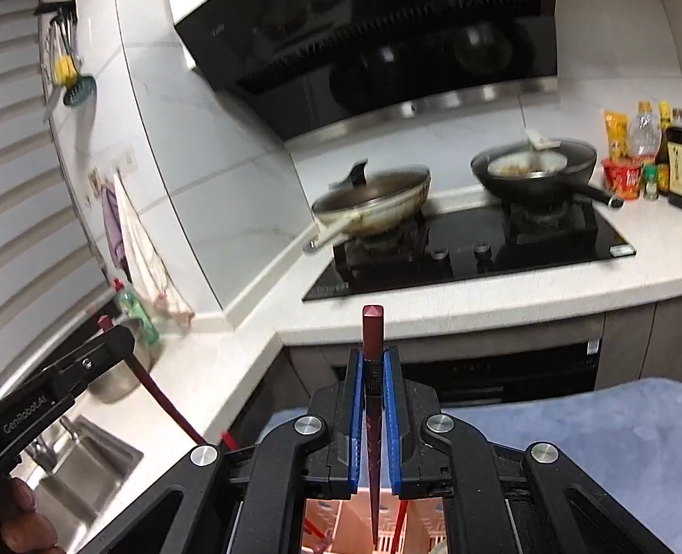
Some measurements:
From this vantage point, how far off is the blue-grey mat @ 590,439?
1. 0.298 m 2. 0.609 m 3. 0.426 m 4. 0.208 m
1
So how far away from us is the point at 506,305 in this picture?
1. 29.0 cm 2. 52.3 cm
2
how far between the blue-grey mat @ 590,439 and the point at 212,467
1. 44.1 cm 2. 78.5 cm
1
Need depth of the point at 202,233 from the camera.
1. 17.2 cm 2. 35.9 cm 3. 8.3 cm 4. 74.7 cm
4
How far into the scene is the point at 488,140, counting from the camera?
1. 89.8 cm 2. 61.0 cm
1
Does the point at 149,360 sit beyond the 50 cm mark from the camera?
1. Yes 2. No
1
